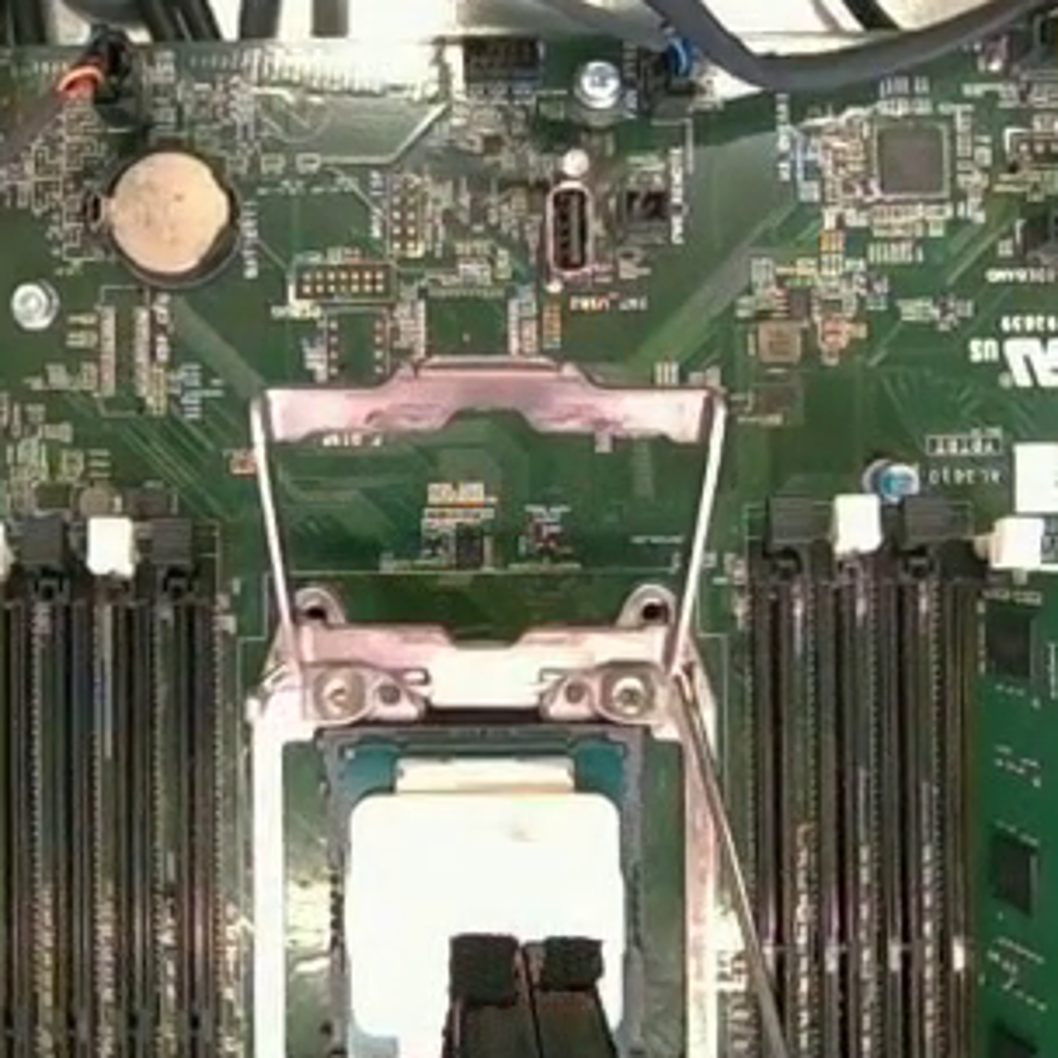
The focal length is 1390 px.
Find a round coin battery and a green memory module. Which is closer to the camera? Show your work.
Round coin battery: at (168, 217), depth ≈ 22.4 cm
Green memory module: at (1028, 840), depth ≈ 20.2 cm
Compare the depths: 20.2 < 22.4
Closer to the camera: green memory module
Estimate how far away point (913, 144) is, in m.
0.228
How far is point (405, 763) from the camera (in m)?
0.220
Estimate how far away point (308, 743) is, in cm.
22.4
